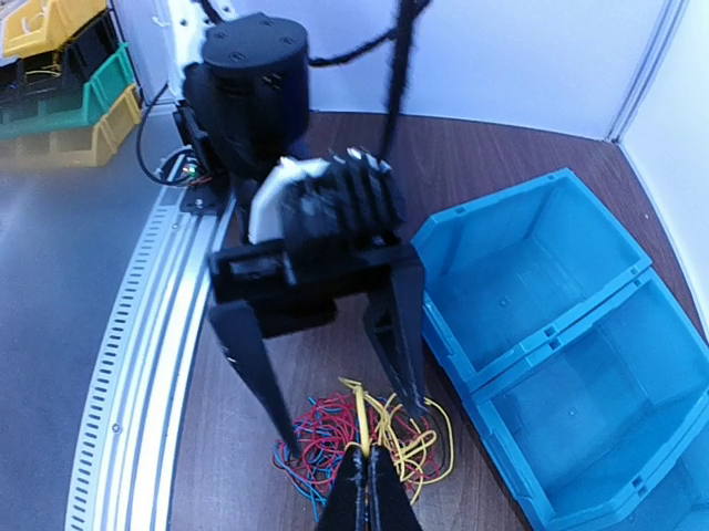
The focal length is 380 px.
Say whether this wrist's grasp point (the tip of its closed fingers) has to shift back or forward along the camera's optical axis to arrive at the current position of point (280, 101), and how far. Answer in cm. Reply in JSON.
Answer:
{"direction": "forward", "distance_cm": 8.2}

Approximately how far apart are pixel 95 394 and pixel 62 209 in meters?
0.344

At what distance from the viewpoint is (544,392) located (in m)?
0.357

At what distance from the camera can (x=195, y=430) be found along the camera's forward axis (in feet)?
1.085

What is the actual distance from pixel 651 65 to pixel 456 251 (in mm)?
592

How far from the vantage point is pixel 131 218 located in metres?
0.478

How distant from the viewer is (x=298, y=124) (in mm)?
197

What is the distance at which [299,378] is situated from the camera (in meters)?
0.369

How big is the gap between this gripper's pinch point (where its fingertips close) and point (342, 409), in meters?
0.267

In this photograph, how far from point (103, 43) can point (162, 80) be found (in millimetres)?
157

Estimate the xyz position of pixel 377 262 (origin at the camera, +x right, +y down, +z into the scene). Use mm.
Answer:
(8, 0, 185)

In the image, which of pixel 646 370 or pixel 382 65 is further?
pixel 382 65

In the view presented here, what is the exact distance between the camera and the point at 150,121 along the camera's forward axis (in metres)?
0.614

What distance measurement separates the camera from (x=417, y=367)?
0.589 feet

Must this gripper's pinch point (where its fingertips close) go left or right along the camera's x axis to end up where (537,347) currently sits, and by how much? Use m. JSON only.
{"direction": "right", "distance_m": 0.140}

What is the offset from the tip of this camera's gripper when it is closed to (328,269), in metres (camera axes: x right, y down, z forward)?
(-0.017, -0.051, 0.086)

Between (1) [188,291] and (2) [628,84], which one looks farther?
(2) [628,84]

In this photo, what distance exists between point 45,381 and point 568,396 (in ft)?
2.035

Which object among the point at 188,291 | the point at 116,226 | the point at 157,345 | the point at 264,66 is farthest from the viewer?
the point at 116,226

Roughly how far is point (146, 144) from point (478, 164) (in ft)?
1.864

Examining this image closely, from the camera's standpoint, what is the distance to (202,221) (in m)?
0.478

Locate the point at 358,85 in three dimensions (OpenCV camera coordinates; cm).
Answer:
(-0.3, -31.4, 61.6)

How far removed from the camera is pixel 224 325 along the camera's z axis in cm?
15.5

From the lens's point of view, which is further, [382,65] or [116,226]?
[382,65]

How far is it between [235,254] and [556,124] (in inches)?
29.10

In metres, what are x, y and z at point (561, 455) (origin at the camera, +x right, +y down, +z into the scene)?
(0.209, 0.200, 0.318)

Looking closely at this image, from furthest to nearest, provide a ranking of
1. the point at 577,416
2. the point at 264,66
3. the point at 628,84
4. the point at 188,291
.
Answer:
the point at 628,84 > the point at 188,291 > the point at 577,416 > the point at 264,66
